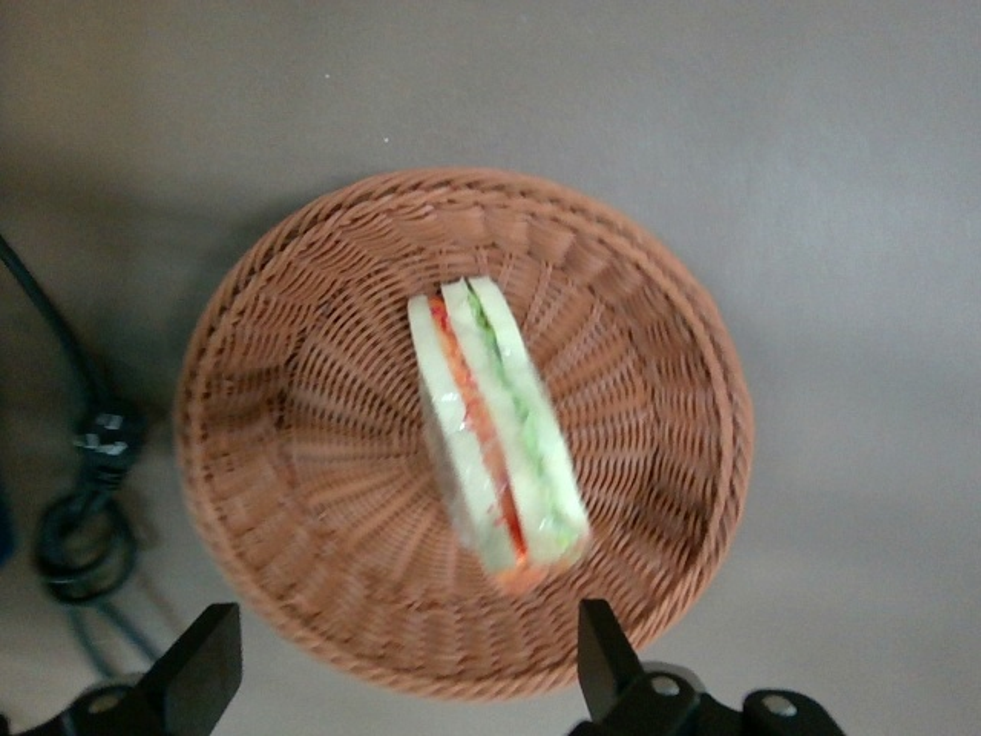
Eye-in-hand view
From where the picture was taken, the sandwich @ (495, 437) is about 25 centimetres away.
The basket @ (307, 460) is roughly 29 centimetres across.
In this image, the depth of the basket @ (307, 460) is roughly 33 centimetres.
